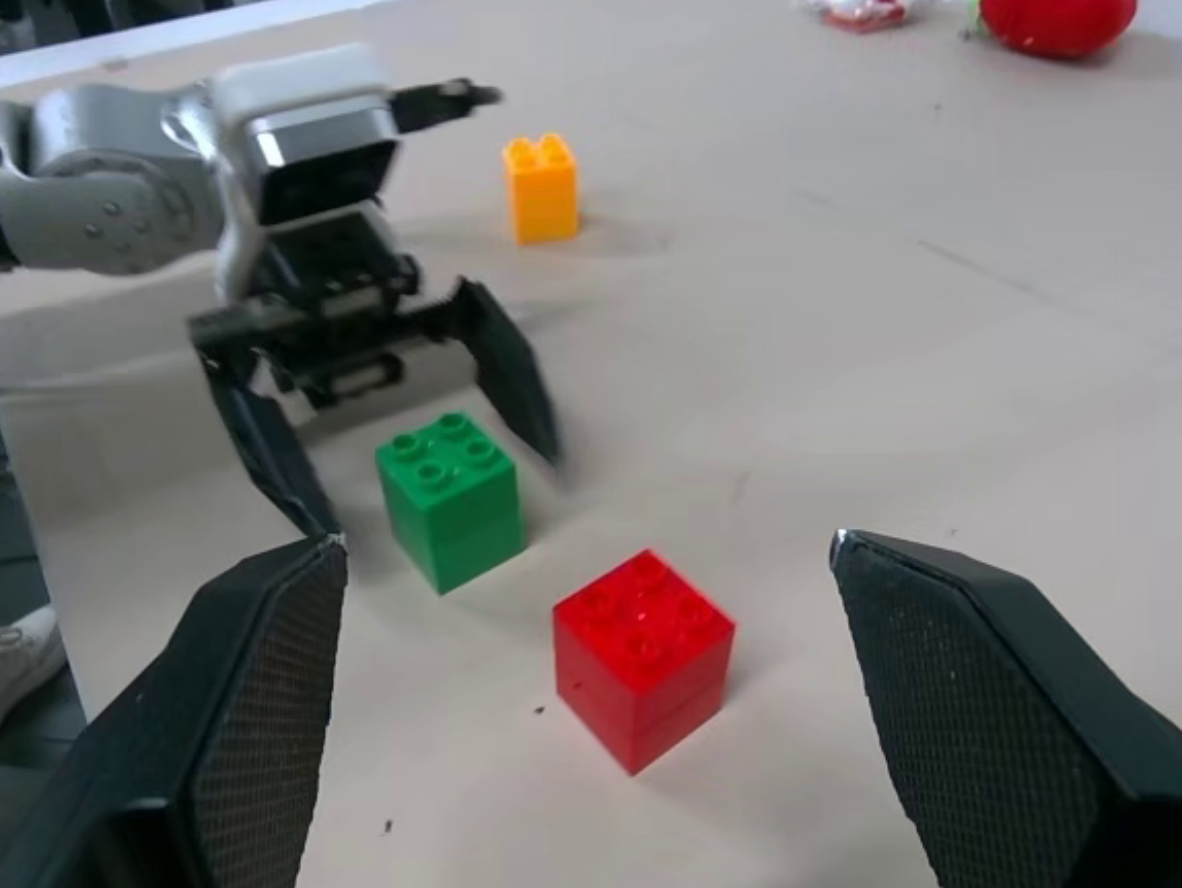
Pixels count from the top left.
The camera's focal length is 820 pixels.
If the red cube near (643, 645) were picked up and set down right beside the yellow cube near (538, 167), would it have moved mostly toward the camera or away from the camera? Return JSON.

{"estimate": "away from the camera"}

Suppose the green cube near (447, 481) gets carried past the red cube near (643, 645) to its far side. Would it go right or left across the image? Return JSON.

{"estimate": "right"}

If the arm picks up the red cube near (643, 645) and sets it down on the green cube near (447, 481), is its sideways motion in the image leftward? Return JSON.

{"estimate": "yes"}

A scanner reads this picture one horizontal line at a time, beginning with the top line. Which of the yellow cube near (538, 167) or the red cube near (643, 645) does it reach first? Return JSON.

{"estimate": "the yellow cube"}

